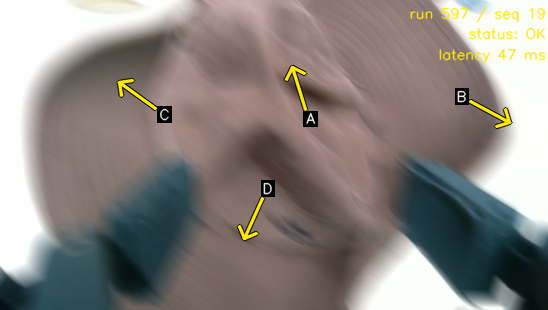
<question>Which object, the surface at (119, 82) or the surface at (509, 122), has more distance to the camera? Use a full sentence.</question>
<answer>Comparing the surface at (509, 122) and the surface at (119, 82), the more distant object is the surface at (509, 122).</answer>
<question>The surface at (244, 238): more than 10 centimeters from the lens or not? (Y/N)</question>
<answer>Y</answer>
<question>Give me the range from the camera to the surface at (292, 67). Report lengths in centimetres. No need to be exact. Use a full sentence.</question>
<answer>The camera sees the surface at (292, 67) at a depth of 18 centimeters.</answer>
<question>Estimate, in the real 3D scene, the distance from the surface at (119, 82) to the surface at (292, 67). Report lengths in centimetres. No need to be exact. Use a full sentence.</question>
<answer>The distance from the surface at (119, 82) to the surface at (292, 67) is 15 centimeters.</answer>
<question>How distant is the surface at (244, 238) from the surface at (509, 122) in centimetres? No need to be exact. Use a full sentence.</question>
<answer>Going straight from the surface at (509, 122) to the surface at (244, 238) covers 29 centimeters.</answer>
